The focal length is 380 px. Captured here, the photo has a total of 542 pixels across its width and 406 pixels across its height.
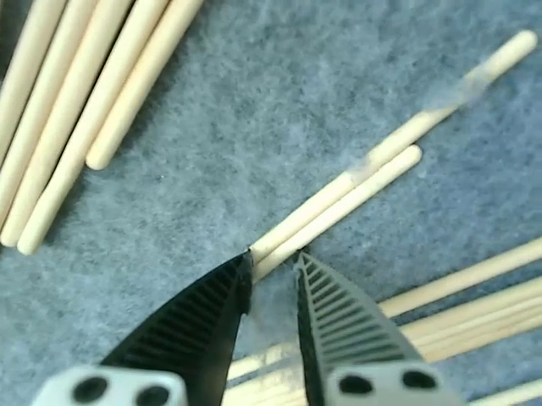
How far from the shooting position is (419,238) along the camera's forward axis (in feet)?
0.399

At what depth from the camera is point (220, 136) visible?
0.104 meters

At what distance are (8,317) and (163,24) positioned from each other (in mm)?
120

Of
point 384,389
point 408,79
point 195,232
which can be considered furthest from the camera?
point 195,232

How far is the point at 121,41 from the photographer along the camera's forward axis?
0.088 metres

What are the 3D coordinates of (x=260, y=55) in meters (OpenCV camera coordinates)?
(-0.002, -0.036, 0.094)

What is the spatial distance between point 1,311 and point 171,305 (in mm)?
82

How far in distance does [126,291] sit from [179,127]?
6.3cm

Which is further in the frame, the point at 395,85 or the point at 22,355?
the point at 22,355

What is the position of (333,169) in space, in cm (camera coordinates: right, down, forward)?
(1.8, -0.9, 10.9)

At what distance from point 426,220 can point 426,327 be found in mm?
43

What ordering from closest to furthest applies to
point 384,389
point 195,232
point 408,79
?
1. point 384,389
2. point 408,79
3. point 195,232

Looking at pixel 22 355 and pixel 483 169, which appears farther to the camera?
pixel 22 355

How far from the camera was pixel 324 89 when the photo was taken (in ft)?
0.322

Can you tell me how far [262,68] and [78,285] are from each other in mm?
95

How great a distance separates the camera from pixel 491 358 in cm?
15.0

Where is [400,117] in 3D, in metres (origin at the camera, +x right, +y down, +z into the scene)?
(0.035, -0.023, 0.102)

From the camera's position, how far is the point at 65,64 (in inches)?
3.62

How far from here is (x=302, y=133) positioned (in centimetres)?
10.4

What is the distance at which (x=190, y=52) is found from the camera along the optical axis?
0.093 meters

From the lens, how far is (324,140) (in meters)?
0.105

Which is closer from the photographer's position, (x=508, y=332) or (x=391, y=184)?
(x=391, y=184)
